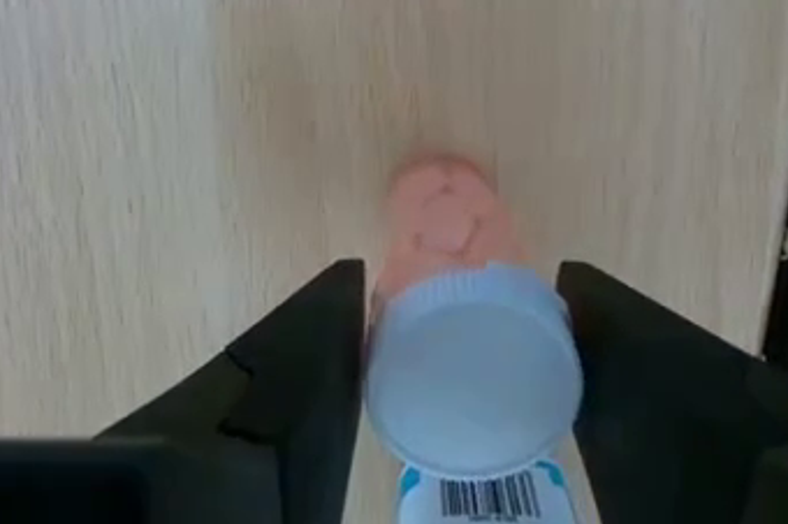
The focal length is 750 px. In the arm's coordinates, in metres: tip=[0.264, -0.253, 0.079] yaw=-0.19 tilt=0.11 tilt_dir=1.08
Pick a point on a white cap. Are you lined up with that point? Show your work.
White cap: pixel (471, 367)
Spot straight below the gripper: (463, 304)
Gap right in the picture ≈ -0.001 m
Gap up in the picture ≈ 0.001 m
Picture right, in the arm's axes = (cos(yaw), sin(yaw)) = (cos(-0.19), sin(-0.19)) = (0.982, -0.189)
Picture up, in the arm's axes = (-sin(yaw), cos(yaw)) = (0.189, 0.982)
Move = gap right · picture right + gap up · picture up = -0.001 · (0.982, -0.189) + 0.001 · (0.189, 0.982) = (-0.001, 0.001) m
Target = tip + move = (0.264, -0.253) + (-0.001, 0.001) = (0.263, -0.252) m
Distance to move = √((-0.001)² + 0.001²) = 0.001 m
Lined up (within 0.02 m)? 0.001 < 0.02, so yes
